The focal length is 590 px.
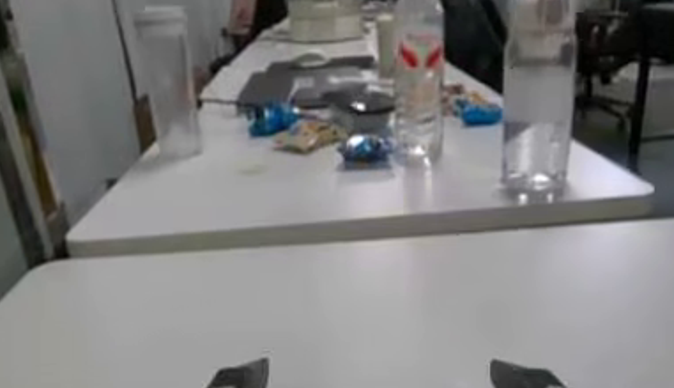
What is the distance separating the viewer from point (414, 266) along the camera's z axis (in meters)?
0.47

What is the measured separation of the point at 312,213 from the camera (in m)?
0.59

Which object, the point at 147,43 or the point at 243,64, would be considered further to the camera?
the point at 243,64

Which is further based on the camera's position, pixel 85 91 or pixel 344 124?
pixel 85 91

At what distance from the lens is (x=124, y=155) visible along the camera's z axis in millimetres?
2751

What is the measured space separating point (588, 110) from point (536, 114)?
3687mm

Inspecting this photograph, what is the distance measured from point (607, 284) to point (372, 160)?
36.7 cm

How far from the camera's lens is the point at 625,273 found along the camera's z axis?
0.43 meters

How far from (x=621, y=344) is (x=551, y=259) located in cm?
11.5

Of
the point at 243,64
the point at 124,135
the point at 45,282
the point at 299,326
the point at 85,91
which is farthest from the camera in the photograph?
the point at 124,135

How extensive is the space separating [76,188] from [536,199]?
2035mm

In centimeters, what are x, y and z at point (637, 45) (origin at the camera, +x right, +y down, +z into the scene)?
(146.1, -71.7, 285.2)

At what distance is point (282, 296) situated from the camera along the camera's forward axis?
43.5cm

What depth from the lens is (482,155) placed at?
0.72 meters

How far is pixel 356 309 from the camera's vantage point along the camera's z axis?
1.349 feet

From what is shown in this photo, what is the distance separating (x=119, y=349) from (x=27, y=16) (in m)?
1.93

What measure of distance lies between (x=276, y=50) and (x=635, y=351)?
5.681 feet

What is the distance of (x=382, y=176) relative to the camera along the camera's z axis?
2.214 feet

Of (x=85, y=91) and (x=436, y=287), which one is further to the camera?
(x=85, y=91)

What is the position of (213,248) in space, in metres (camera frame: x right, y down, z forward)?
(-0.120, 0.054, 0.566)

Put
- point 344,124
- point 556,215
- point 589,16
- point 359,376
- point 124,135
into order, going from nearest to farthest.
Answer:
point 359,376, point 556,215, point 344,124, point 124,135, point 589,16

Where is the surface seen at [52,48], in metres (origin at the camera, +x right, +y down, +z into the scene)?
(-1.009, -0.510, 2.107)

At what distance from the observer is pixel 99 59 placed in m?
2.52
